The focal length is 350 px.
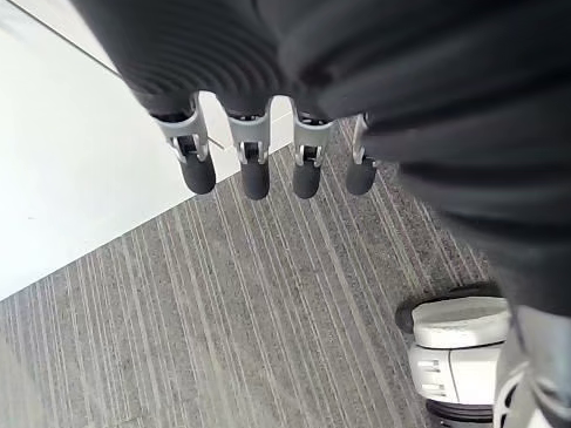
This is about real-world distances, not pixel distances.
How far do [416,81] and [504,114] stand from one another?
0.02m

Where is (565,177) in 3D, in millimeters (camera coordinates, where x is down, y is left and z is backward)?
(-6, -48, -57)

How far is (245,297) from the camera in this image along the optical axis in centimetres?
60.6

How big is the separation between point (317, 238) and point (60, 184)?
0.39 metres

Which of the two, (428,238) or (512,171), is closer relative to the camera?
(512,171)

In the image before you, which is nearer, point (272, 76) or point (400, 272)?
point (272, 76)

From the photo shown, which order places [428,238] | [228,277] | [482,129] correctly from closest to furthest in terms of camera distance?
1. [482,129]
2. [428,238]
3. [228,277]

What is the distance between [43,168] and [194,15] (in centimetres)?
55.2

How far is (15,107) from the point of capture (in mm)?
429

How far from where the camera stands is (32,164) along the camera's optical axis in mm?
510

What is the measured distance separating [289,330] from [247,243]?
0.16 meters

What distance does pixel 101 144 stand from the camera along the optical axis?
50.7 centimetres

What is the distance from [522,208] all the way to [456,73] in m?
0.03

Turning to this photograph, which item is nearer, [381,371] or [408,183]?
[408,183]

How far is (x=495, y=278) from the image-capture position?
0.46m

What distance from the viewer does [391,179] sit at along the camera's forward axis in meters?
0.53

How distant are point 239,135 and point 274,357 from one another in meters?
0.50

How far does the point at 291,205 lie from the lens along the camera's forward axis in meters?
0.60

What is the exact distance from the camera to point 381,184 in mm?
539

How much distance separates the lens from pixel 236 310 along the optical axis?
0.61 meters

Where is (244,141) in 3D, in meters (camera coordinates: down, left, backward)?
(-0.029, 0.016, -0.142)

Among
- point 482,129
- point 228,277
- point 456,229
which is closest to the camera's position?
point 482,129

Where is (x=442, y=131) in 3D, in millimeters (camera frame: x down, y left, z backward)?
(-16, -30, -65)
